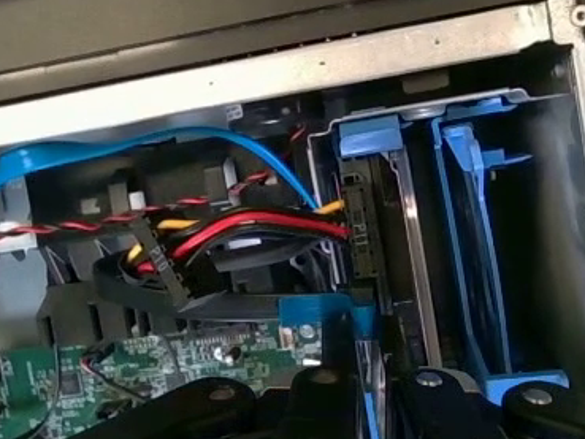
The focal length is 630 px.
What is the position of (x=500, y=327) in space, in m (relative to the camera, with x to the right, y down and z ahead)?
(0.064, 0.033, 0.192)

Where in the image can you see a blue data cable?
(40, 157)

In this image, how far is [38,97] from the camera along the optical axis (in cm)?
16.4

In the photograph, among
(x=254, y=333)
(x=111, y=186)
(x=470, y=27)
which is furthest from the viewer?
(x=254, y=333)

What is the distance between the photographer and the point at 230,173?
222 mm

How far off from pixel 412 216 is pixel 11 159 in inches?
4.43

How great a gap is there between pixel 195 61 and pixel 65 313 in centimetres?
14.0

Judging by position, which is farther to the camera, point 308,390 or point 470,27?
point 470,27

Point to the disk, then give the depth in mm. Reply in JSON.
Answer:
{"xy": [387, 252], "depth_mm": 174}

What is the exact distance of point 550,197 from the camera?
0.638 feet

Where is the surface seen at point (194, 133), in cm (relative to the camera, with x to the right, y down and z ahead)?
(-3.2, -2.8, 20.2)

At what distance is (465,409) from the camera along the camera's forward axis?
9.7 centimetres

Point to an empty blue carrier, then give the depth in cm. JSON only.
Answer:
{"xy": [474, 236], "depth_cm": 19.5}

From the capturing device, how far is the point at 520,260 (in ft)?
0.68

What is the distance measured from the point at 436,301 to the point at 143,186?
0.369 ft

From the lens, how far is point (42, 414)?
1.141 ft

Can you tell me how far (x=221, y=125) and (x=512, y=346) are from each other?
114 millimetres

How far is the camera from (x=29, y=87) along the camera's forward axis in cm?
16.2

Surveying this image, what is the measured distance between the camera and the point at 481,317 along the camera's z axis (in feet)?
0.65

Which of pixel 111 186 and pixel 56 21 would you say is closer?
pixel 56 21
